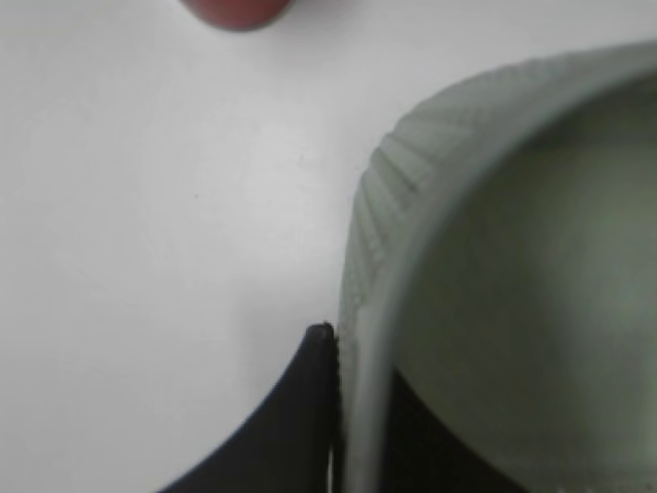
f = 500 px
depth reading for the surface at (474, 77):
0.201 metres
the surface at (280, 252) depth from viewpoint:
0.210 metres
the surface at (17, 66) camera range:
0.216 metres
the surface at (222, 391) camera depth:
0.214 metres
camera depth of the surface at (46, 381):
0.220 metres
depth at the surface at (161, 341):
0.215 metres
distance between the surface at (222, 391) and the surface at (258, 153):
0.102 metres
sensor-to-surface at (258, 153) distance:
0.209 metres
